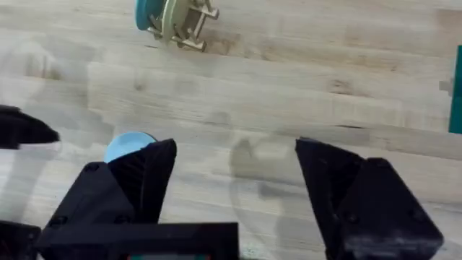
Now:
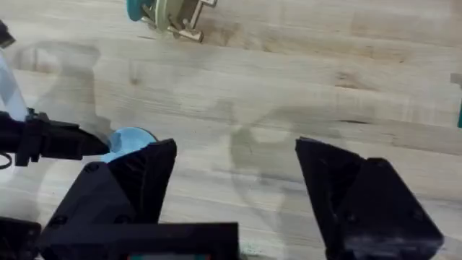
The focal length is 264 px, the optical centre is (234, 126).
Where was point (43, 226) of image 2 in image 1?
[43, 227]
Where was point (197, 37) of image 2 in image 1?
[200, 46]
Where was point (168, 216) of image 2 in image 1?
[168, 219]
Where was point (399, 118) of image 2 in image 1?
[392, 123]
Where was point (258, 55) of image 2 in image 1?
[258, 63]
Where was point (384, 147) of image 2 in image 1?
[379, 151]
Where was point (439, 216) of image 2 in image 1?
[435, 219]
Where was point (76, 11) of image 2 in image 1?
[85, 22]
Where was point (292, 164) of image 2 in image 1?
[291, 167]
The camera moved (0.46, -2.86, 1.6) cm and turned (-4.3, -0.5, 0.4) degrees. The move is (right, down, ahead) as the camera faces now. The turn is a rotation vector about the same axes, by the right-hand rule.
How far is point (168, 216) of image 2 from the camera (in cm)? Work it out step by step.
In image 1: (168, 219)
Lens distortion: small
Corrected for the turn = (168, 219) rotated by (4.3, 0.5, -0.4) degrees = (173, 198)
Shift in y = 198 - 216 = -18 px
Pixels from centre = 198 - 126 = 72 px
Depth = (focal length * move down - pixels from centre * move ahead) / shift = (264 * (-2.86) - 72 * 1.6) / (-18) = (-755.04 - 115.2) / (-18) = -870.24 / (-18) = 48.3 cm
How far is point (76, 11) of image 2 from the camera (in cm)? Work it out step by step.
In image 1: (85, 22)
Lens distortion: small
Corrected for the turn = (85, 22) rotated by (4.3, 0.5, -0.4) degrees = (82, 0)
Shift in y = 0 - 11 = -11 px
Pixels from centre = 0 - 126 = -126 px
Depth = (focal length * move down - pixels from centre * move ahead) / shift = (264 * (-2.86) - (-126) * 1.6) / (-11) = (-755.04 - (-201.6)) / (-11) = -553.44 / (-11) = 50.3 cm
